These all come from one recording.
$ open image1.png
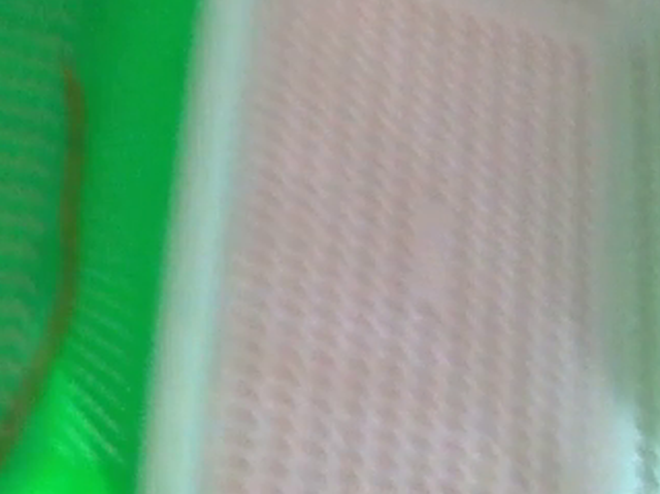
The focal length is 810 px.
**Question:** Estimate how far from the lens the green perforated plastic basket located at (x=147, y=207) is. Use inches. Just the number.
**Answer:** 9.9

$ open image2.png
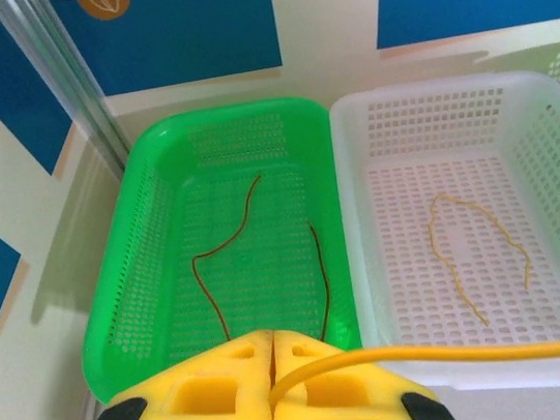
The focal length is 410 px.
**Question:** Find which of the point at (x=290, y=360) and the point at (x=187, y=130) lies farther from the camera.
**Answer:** point at (x=187, y=130)

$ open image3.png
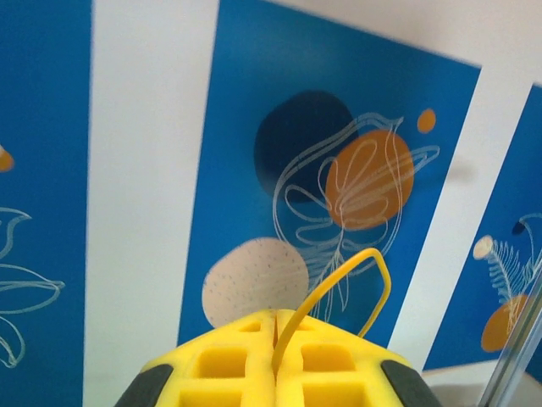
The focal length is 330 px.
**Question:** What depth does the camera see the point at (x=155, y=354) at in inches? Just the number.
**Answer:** 19.3

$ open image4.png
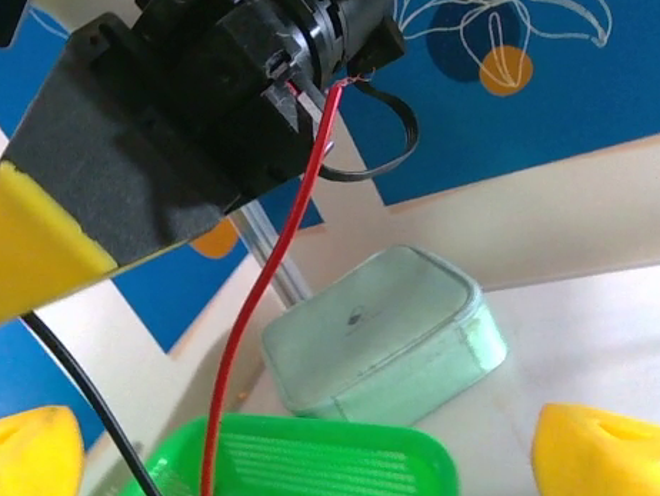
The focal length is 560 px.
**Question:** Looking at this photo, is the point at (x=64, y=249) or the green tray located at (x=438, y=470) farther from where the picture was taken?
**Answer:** green tray located at (x=438, y=470)

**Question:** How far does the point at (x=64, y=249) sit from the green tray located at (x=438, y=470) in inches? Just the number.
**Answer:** 15.8

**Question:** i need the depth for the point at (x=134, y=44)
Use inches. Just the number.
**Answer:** 5.9

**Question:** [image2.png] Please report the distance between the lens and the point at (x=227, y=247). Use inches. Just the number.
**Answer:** 20.7

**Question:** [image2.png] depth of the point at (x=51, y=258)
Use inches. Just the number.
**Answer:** 18.0

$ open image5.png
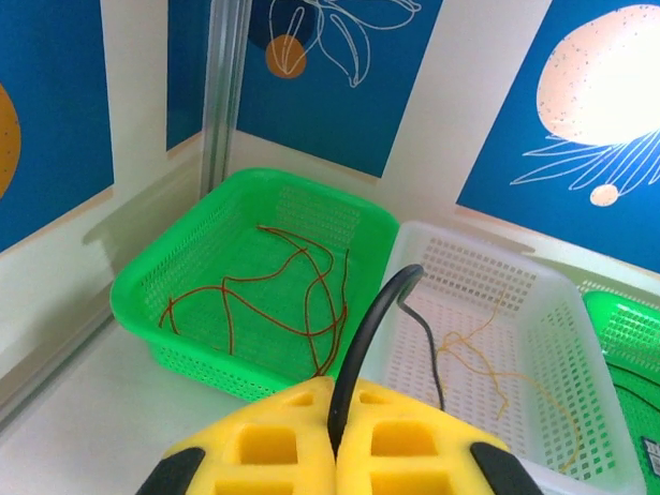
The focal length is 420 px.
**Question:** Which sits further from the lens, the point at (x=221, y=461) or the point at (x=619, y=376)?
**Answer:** point at (x=619, y=376)

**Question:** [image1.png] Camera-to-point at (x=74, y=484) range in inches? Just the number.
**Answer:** 9.9

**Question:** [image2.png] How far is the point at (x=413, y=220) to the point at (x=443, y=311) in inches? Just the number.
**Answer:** 4.6

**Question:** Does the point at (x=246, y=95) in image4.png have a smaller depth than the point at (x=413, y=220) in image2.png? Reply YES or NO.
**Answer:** YES

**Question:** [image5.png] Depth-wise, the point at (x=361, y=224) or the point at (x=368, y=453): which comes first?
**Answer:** point at (x=368, y=453)

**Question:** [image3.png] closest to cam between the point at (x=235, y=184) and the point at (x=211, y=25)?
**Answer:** point at (x=211, y=25)

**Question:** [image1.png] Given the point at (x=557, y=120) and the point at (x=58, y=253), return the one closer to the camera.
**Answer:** point at (x=58, y=253)

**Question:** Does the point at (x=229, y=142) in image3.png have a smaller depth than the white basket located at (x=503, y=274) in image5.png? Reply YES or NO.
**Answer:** YES

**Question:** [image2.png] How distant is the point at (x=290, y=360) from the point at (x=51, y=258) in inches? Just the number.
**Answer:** 18.3

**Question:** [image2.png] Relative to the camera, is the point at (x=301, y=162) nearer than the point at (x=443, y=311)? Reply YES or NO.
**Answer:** NO

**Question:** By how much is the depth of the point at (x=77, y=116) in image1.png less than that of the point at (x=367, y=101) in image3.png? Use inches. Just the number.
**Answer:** 5.5

